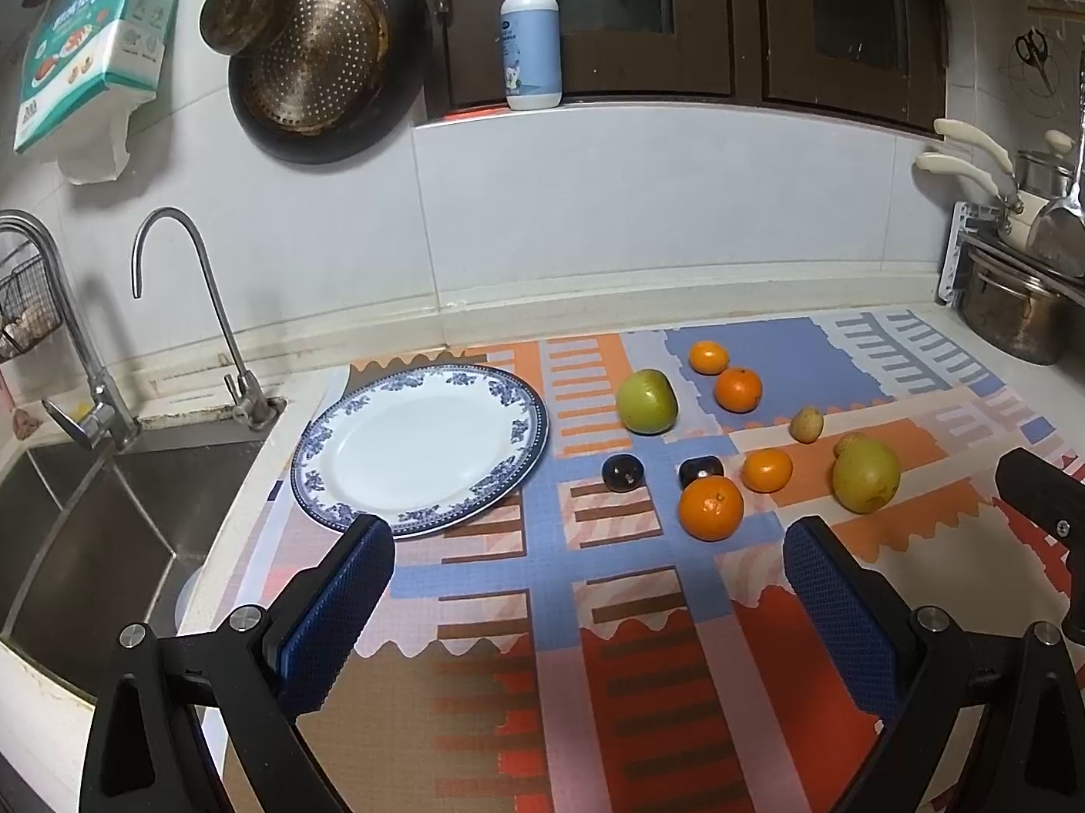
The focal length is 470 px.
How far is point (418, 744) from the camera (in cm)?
17.0
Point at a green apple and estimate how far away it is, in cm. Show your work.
Position in the image: (647, 405)
Edges: (634, 373), (658, 434)
Size in the image = √((658 − 634)² + (434 − 373)²) = 66 px
True size ≈ 5.0 cm
Distance = focal length × true size / size in the image = 470 × 5.0 / 66 = 35.6 cm
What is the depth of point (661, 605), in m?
0.241
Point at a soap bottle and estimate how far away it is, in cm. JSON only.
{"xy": [532, 12], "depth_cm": 35.8}
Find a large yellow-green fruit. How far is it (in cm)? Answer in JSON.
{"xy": [865, 478], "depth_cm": 26.3}
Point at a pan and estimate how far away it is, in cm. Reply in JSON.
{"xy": [339, 78], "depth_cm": 32.3}
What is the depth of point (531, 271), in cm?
50.4
